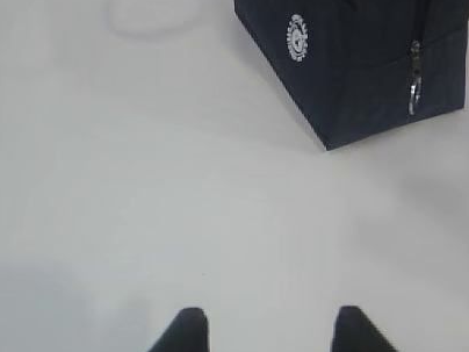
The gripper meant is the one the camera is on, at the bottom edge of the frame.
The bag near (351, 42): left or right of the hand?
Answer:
right
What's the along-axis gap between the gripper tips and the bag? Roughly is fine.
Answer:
about 30 centimetres
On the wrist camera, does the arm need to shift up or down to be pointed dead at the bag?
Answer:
up
